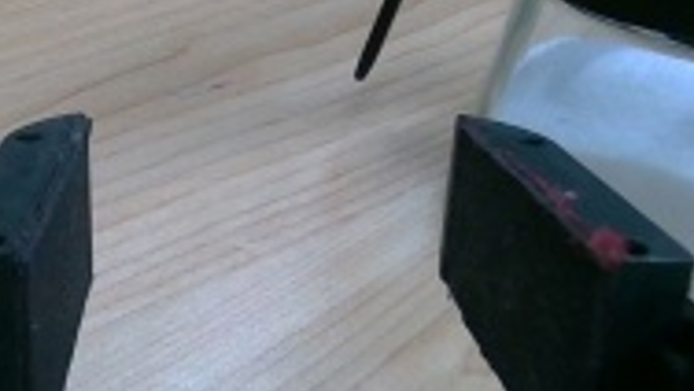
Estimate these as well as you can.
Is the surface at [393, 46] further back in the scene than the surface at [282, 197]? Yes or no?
Yes.
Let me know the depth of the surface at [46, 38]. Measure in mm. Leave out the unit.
236
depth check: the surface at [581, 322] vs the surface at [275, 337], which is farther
surface at [275, 337]
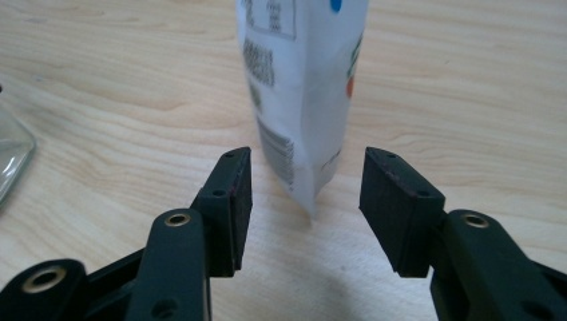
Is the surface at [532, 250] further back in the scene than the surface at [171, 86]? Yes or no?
No.
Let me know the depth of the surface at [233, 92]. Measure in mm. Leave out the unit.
217
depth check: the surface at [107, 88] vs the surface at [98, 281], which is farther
surface at [107, 88]
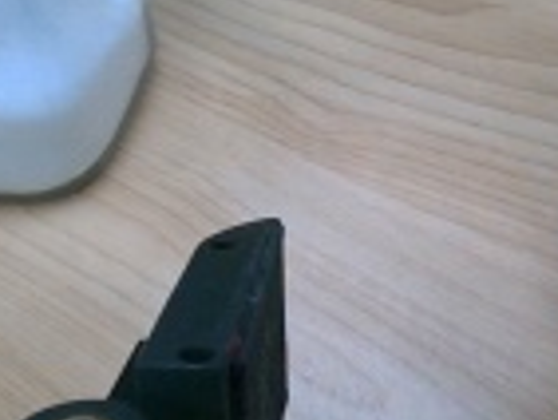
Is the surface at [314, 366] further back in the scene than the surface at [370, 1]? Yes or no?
No.
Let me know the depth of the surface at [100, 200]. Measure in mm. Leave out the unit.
202
